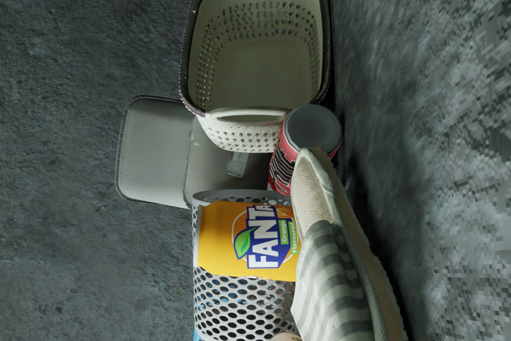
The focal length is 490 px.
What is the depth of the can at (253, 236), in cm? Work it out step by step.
Opposite edges: (193, 242), (300, 243)
Physical size ≈ 11.5 cm
Size in pixels = sqrt((300 - 193)^2 + (243 - 242)^2) = 107 px
Distance = focal length * physical size / size in pixels = 490 * 11.5 / 107 = 52.7 cm
